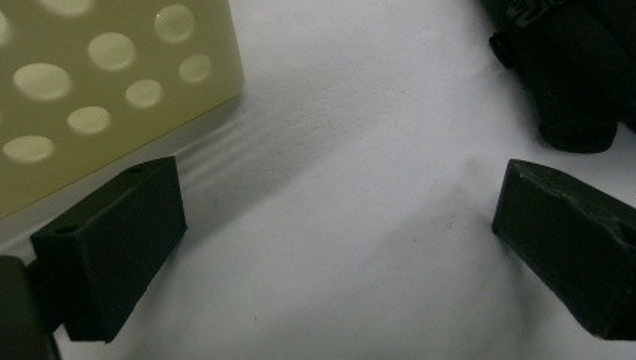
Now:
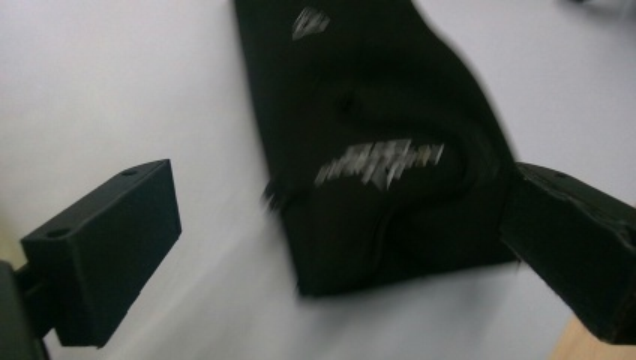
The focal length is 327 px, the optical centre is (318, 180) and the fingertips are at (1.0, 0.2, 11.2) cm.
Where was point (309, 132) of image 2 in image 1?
out of view
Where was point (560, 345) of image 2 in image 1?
out of view
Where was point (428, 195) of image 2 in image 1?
out of view
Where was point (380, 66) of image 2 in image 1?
out of view
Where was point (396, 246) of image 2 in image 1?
out of view
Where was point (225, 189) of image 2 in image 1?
[435, 25]
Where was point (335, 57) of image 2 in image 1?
out of view
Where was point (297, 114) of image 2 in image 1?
out of view
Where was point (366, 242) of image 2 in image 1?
out of view
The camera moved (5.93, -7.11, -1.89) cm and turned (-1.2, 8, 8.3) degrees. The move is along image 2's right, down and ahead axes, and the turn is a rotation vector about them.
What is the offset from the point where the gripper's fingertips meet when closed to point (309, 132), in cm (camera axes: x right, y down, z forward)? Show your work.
In image 1: out of view, so can't triangulate
Estimated depth ~ 15.0 cm
Right of the camera = (x - centre x) * depth / focal length = (309 - 318) * 15.0 / 327 = -0.4 cm
Down from the camera = (y - centre y) * depth / focal length = (132 - 180) * 15.0 / 327 = -2.2 cm
Offset = (right, down, depth) - fingertips = (-0.4, -2.2, 15.0) - (1.0, 0.2, 11.2) = (-1.4, -2.4, 3.8) cm
Would the fingertips close on that exact spot? no
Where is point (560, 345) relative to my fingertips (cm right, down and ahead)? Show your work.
In image 1: out of view, so can't triangulate
Estimated depth ~ 13.6 cm
Right of the camera ~ 10.2 cm
Down from the camera ~ 7.0 cm
Offset = (right, down, depth) - fingertips = (10.2, 7.0, 13.6) - (1.0, 0.2, 11.2) = (9.2, 6.8, 2.4) cm
Would the fingertips close on that exact spot? no
